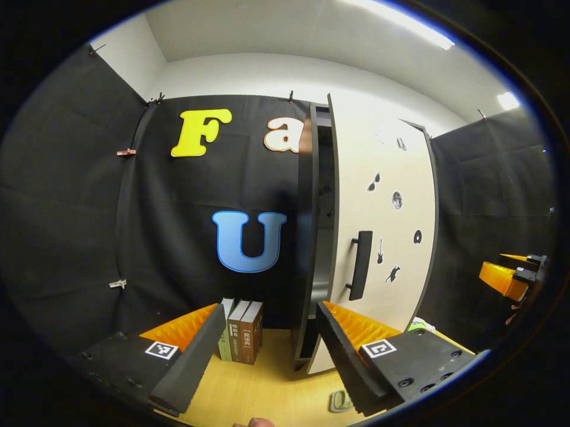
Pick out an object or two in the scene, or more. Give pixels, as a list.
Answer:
- wooden tabletop (270,379)
- dark vertical bar handle (360,264)

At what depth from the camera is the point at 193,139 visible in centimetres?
79.0

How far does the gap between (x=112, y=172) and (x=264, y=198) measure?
2.418 feet

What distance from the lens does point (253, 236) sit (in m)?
0.835

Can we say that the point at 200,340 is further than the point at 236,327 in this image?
No

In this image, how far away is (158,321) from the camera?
25.93 inches

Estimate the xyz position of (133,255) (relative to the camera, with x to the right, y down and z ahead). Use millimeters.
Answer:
(-685, 218, 645)

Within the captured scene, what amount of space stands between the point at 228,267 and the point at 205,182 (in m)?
0.456

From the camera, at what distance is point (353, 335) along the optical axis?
88 mm

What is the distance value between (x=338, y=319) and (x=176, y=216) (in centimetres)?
83.6

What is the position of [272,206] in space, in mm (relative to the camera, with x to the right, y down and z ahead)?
(-55, -38, 856)

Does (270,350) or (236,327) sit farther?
(270,350)

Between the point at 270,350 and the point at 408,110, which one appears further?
the point at 408,110

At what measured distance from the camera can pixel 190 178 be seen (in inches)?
30.86

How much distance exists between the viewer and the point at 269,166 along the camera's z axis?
2.844 ft

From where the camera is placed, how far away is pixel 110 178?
54.7 centimetres

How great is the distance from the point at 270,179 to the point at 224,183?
0.212m

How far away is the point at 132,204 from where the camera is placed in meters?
0.668
